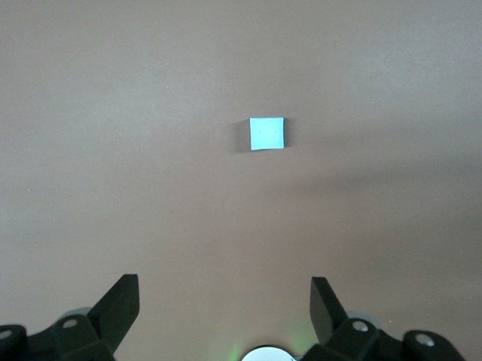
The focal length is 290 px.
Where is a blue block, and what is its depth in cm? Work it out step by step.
Position in the image: (266, 129)
Edge pixels: (251, 134), (282, 133)
Apparent span = sqrt((282 - 251)^2 + (134 - 133)^2) = 31 px
True span ≈ 6.0 cm
Distance = focal length * true span / apparent span = 290 * 6.0 / 31 = 56.1 cm
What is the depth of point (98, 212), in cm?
64.0
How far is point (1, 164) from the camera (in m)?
0.620
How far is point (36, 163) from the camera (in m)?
0.619
